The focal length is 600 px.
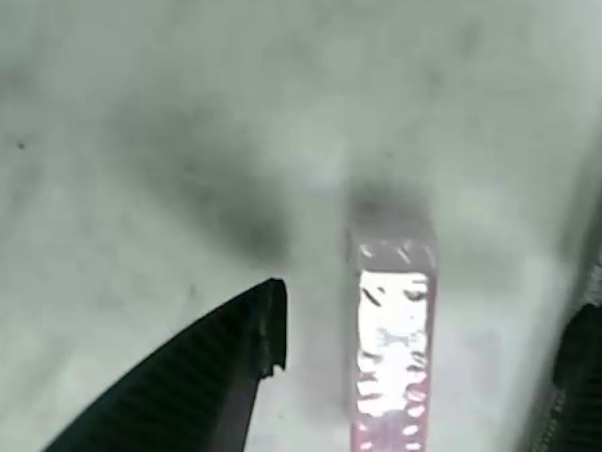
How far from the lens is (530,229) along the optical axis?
0.131 metres

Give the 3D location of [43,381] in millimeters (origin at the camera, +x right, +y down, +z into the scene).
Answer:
(-60, 36, 145)

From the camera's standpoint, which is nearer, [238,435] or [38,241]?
[238,435]

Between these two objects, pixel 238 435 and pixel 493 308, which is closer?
pixel 238 435

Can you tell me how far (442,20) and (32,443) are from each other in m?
0.135

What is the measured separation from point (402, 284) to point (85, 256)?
0.069m

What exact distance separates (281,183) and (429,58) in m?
0.039

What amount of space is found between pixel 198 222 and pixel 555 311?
84 millimetres

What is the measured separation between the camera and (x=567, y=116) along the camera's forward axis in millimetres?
122

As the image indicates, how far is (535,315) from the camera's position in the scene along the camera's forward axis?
0.138 metres

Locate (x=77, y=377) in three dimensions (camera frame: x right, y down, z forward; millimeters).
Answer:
(-53, 36, 146)

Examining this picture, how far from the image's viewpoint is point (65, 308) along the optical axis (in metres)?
0.140

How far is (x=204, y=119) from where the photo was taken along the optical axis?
12.2 cm

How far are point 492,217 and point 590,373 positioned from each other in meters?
0.040

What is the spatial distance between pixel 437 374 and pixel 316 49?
8.1cm

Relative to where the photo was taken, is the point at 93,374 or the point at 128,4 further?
the point at 93,374

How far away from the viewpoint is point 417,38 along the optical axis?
11.7 cm

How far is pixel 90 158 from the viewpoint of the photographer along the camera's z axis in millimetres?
126

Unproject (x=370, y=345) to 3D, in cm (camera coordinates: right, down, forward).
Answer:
(1.5, 2.6, 13.2)

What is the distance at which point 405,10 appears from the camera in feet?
0.377

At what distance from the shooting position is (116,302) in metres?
0.139
